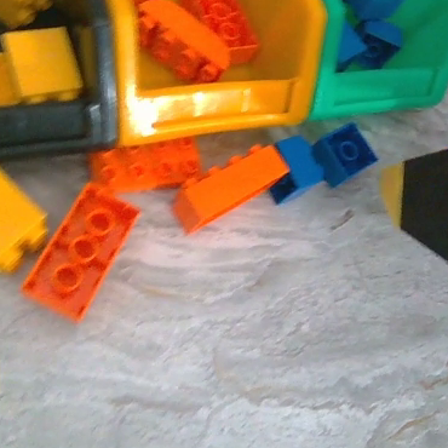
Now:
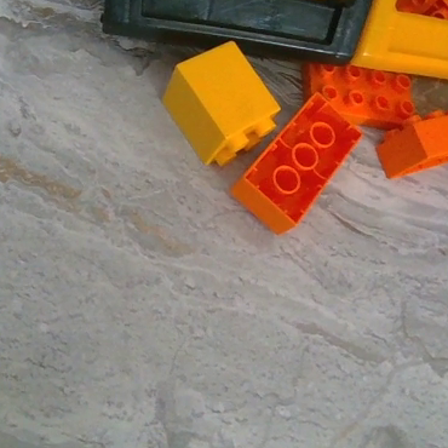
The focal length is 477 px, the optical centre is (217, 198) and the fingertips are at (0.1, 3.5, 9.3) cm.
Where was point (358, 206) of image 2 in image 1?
[160, 270]
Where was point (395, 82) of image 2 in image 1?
[177, 143]
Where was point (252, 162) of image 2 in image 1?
[32, 268]
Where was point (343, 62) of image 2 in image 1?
[110, 147]
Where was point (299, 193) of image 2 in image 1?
[83, 285]
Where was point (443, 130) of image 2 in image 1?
[215, 188]
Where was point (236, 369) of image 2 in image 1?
out of view
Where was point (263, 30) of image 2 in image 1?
[19, 142]
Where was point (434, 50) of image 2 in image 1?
[198, 113]
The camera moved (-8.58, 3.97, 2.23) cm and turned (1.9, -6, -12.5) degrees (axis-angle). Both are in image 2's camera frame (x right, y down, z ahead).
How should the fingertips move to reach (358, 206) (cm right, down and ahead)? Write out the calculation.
Match in image 1: (160, 270)
Lens distortion: small
With the camera's turn undone = (160, 270) rotated by (-1.9, 6, 12.5) degrees = (194, 277)
Disparity in x = 194 - 358 = -164 px
Pixels from centre = 194 - 217 = -23 px
Depth = (focal length * move right - pixels from centre * move ahead) / disparity = (477 * (-8.58) - (-23) * 2.23) / (-164) = (-4092.66 - (-51.29)) / (-164) = -4041.37 / (-164) = 24.6 cm
Right of the camera = (x - centre x) * depth / focal length = (358 - 217) * 24.6 / 477 = 7.3 cm
Down from the camera = (y - centre y) * depth / focal length = (206 - 198) * 24.6 / 477 = 0.4 cm
From the fingertips = (right, down, depth) - fingertips = (7.3, 0.4, 24.6) - (0.1, 3.5, 9.3) = (7.2, -3.1, 15.3) cm
Between the fingers? no
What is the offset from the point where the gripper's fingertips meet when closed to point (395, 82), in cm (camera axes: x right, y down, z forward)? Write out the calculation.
Match in image 1: (177, 143)
Lens distortion: small
With the camera's turn undone = (177, 143) rotated by (-1.9, 6, 12.5) degrees = (238, 157)
Disparity in x = 238 - 395 = -157 px
Pixels from centre = 238 - 217 = 21 px
Depth = (focal length * move right - pixels from centre * move ahead) / disparity = (477 * (-8.58) - 21 * 2.23) / (-157) = (-4092.66 - 46.83) / (-157) = -4139.49 / (-157) = 26.4 cm
Right of the camera = (x - centre x) * depth / focal length = (395 - 217) * 26.4 / 477 = 9.9 cm
Down from the camera = (y - centre y) * depth / focal length = (82 - 198) * 26.4 / 477 = -6.4 cm
From the fingertips = (right, down, depth) - fingertips = (9.9, -6.4, 26.4) - (0.1, 3.5, 9.3) = (9.8, -9.9, 17.1) cm
Between the fingers? no
